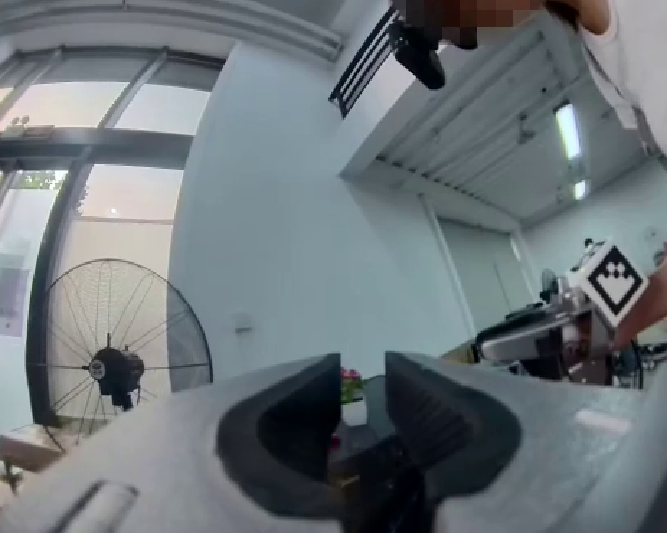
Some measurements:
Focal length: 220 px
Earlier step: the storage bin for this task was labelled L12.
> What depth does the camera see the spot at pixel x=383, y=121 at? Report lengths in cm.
128 centimeters
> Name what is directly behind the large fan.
Tall windows
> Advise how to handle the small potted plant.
Grip the pot gently, keeping it upright.
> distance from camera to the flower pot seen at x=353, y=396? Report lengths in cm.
54 centimeters
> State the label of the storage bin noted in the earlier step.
The storage bin was labelled L12.
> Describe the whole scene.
A wide-angle view looks past two dark gripper fingers over a grey surface in a room with pale walls and a high ceiling. A large black fan stands in front of tall windows on the left. On the right, a person's arm is beside a device carrying a black-and-white marker, with lit ceiling lights above.
